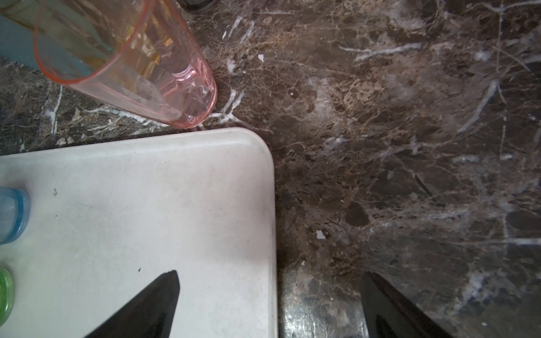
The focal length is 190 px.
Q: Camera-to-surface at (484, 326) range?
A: 4.6 inches.
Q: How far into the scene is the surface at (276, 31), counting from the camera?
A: 7.1 inches.
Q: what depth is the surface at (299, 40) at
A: 6.8 inches.
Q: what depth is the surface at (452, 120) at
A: 5.4 inches.
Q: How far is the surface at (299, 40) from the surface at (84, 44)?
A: 6.5 inches.
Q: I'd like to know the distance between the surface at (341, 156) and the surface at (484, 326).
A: 5.2 inches.
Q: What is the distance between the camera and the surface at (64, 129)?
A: 9.0 inches.
